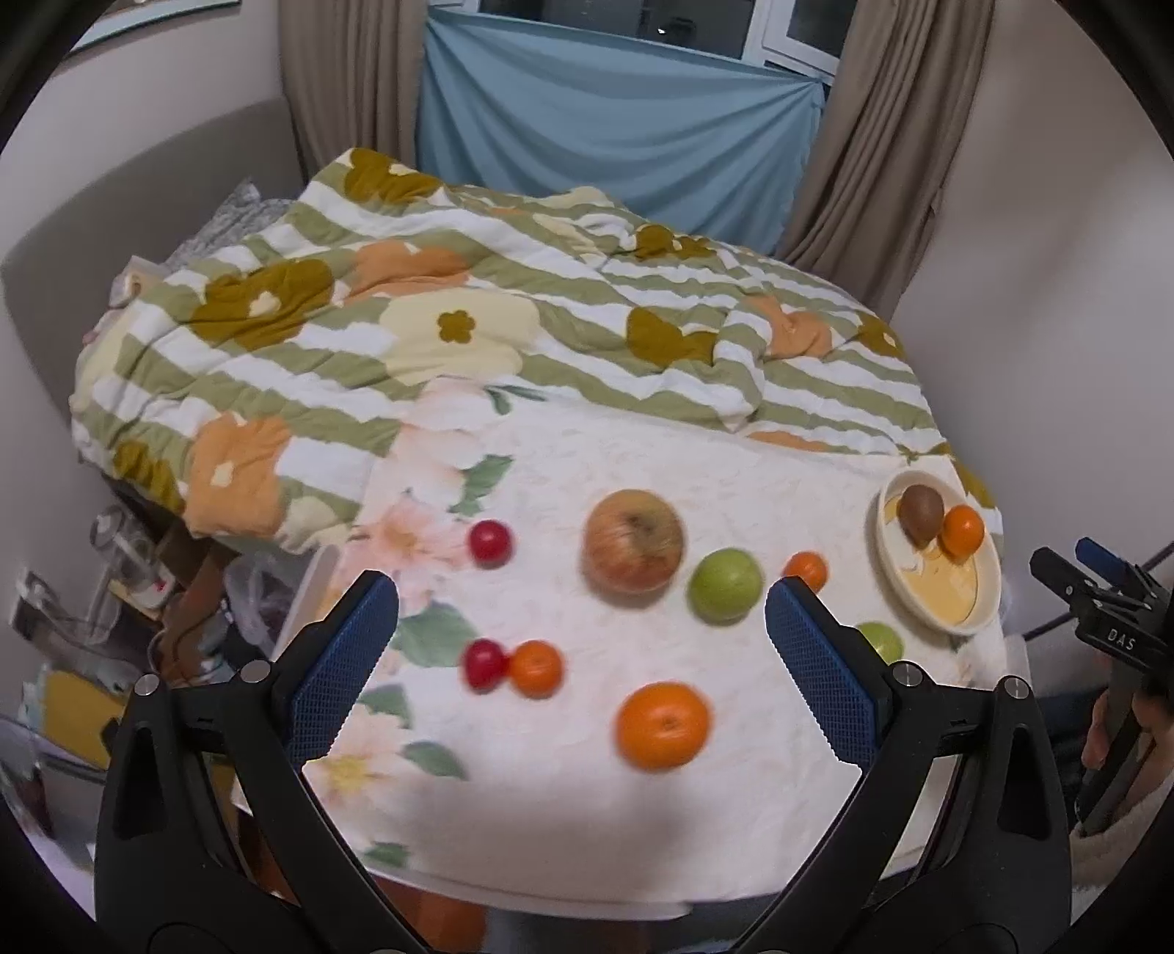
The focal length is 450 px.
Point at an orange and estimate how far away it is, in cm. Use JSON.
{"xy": [963, 530], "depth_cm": 34.7}
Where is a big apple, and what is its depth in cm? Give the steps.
Location: (634, 541)
Edges: (633, 489), (633, 597)
Size in pixels = 597 - 489 = 108 px
Physical size ≈ 7.2 cm
Depth = focal length × physical size / size in pixels = 450 × 7.2 / 108 = 30.0 cm
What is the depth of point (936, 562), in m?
0.362
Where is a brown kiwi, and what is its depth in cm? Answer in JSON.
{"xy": [922, 512], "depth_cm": 36.0}
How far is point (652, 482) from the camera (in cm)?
38.7
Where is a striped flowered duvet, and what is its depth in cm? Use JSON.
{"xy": [469, 323], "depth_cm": 73.5}
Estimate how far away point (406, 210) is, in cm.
84.2
